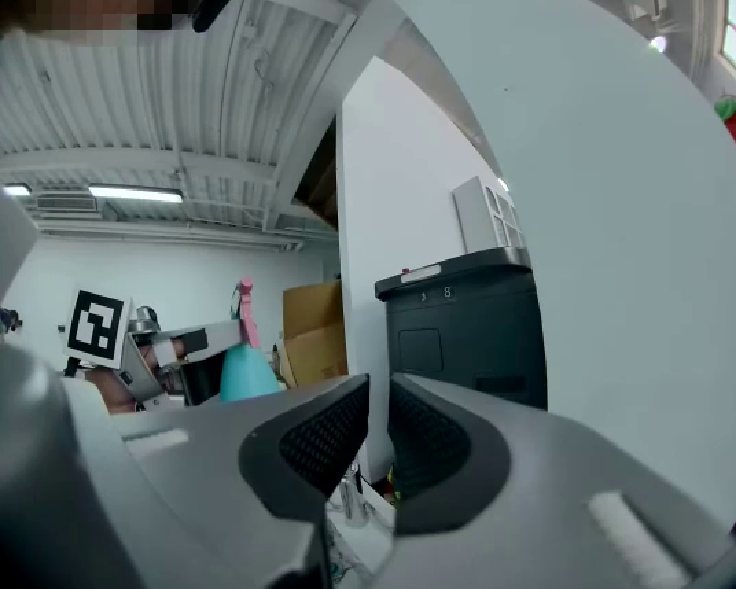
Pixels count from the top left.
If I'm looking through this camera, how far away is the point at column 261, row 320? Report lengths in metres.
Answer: 3.07 m
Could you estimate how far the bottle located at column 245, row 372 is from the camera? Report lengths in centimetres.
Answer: 19 cm
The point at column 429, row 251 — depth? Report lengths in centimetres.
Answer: 122 cm
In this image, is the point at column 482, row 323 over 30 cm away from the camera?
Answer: yes
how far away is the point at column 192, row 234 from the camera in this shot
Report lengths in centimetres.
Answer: 239 cm
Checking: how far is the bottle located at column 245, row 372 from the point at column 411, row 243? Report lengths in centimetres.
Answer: 109 cm
